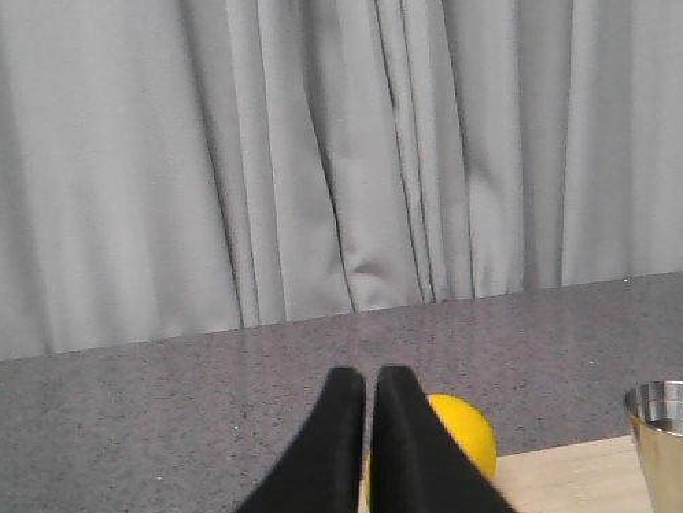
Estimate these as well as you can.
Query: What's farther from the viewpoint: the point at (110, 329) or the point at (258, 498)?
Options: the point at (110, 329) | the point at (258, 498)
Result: the point at (110, 329)
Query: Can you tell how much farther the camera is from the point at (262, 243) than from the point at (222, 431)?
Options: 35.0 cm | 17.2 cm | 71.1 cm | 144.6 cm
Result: 17.2 cm
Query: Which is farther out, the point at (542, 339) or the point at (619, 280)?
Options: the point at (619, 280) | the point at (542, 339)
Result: the point at (619, 280)
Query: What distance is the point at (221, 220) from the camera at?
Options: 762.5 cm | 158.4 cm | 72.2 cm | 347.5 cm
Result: 72.2 cm
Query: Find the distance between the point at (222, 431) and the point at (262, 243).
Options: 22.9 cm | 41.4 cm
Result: 22.9 cm
